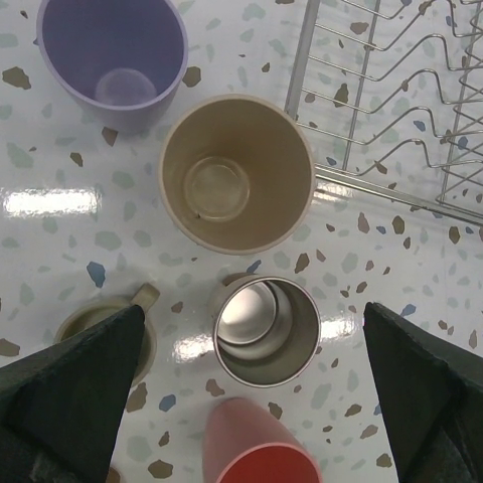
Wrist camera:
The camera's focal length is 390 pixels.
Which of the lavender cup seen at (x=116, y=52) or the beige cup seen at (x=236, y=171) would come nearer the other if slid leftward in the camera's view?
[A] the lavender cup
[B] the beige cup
B
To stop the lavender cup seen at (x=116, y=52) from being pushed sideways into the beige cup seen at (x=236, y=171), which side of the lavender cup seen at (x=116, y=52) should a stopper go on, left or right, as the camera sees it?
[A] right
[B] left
A
